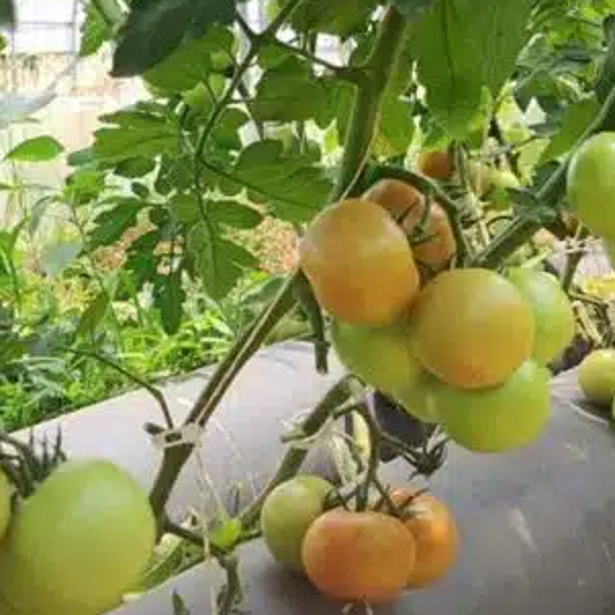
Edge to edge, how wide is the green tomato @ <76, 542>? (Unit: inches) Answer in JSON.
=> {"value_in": 2.8}
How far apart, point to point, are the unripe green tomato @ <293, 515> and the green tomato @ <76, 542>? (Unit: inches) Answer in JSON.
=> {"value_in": 18.4}
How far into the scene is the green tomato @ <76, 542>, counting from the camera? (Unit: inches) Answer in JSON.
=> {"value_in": 28.3}
